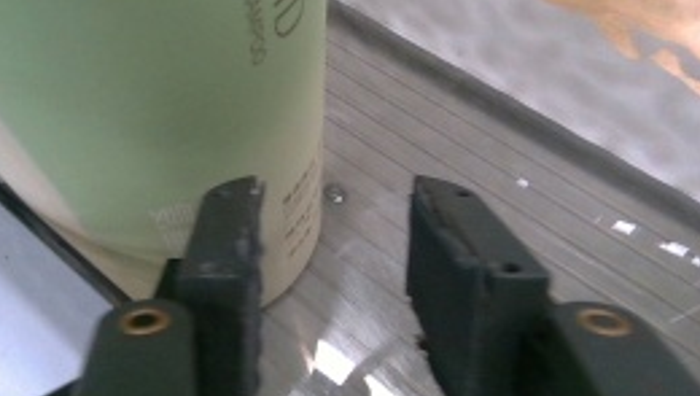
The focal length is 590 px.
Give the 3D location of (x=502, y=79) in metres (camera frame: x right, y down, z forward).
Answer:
(0.055, -0.044, 0.223)

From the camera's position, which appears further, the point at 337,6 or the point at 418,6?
the point at 337,6

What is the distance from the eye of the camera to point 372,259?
0.195 m

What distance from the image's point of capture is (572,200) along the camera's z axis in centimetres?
20.8

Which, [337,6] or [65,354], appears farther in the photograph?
[337,6]

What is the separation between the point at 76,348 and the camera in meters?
0.175

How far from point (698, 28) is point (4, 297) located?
22.1 cm

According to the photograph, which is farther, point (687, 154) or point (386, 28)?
point (386, 28)

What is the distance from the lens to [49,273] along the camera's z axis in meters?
0.186

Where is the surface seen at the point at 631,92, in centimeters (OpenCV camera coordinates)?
(8.8, -3.3, 19.4)

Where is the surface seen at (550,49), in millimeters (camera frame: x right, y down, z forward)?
(65, -49, 200)

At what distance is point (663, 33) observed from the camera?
0.173m

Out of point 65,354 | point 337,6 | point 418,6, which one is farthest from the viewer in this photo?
point 337,6

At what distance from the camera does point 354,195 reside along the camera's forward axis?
20.5 centimetres

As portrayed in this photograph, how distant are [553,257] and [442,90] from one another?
2.88 inches

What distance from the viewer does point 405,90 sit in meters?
0.226

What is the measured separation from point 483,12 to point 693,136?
0.076m

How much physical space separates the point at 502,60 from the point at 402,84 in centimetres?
3.7

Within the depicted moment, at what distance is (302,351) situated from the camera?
0.589ft

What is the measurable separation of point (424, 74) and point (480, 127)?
3.1 cm

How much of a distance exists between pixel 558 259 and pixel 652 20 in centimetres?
7.6

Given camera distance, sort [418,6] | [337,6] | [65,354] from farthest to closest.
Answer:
[337,6]
[418,6]
[65,354]

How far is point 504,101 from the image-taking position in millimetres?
225
